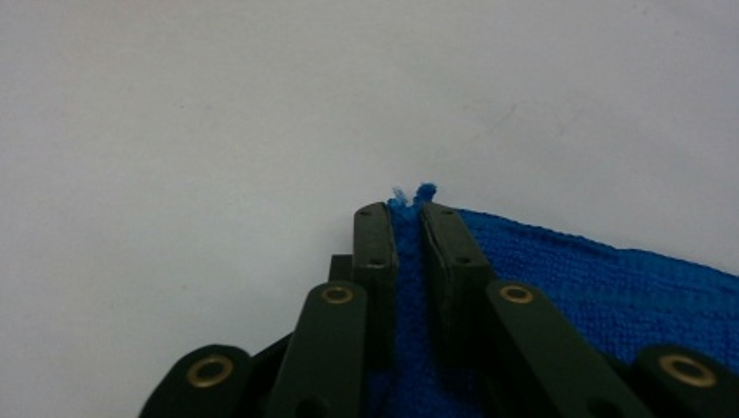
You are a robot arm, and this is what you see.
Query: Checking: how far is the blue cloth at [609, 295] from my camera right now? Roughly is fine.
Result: 9 centimeters or so.
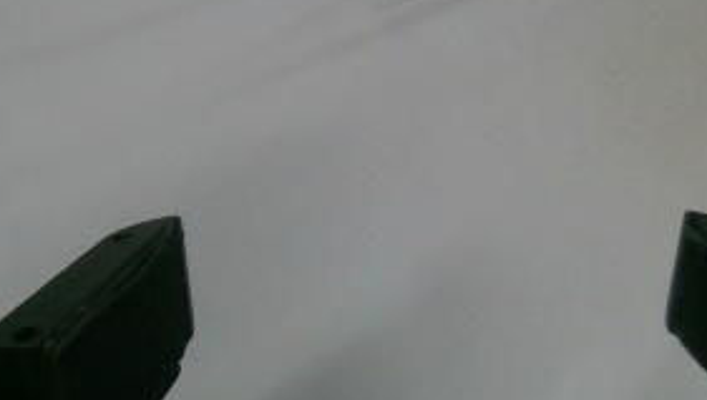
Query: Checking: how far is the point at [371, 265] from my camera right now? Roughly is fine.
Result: 17 centimeters or so.
